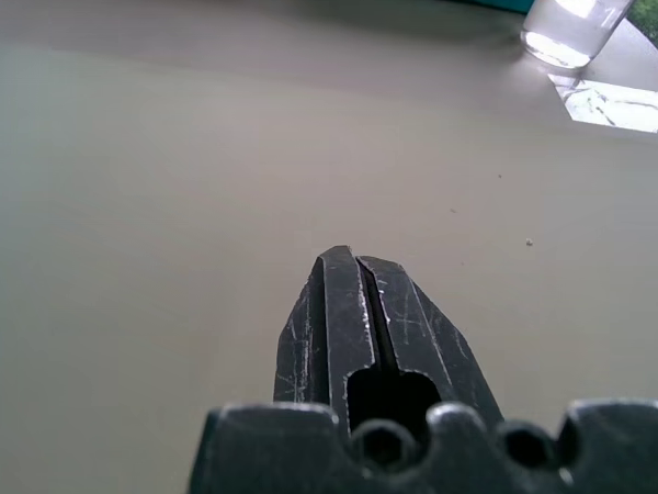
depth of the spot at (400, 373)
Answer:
~6.2 centimeters
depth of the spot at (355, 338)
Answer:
~6.6 centimeters
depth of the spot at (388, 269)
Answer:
~8.3 centimeters
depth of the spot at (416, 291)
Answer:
~7.7 centimeters
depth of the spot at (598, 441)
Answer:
~5.4 centimeters
